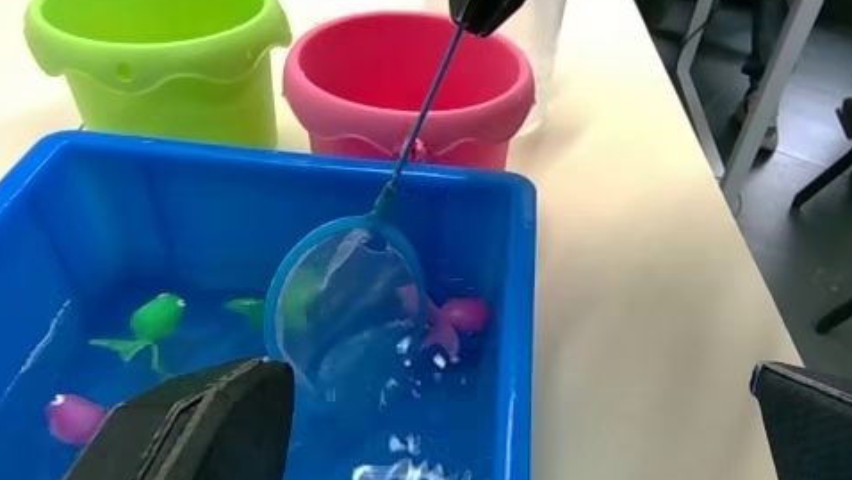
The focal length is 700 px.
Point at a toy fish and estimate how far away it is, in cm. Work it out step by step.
Position in the image: (75, 416)
Opposite edges: (61, 441), (83, 398)
Size in the image = sqrt((83 - 61)^2 + (441 - 398)^2) = 48 px
True size ≈ 1.5 cm
Depth = focal length * true size / size in the image = 700 * 1.5 / 48 = 21.9 cm
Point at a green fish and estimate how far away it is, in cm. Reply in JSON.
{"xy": [155, 322], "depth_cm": 26.6}
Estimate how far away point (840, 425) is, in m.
0.077
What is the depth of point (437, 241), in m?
0.267
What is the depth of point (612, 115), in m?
0.480
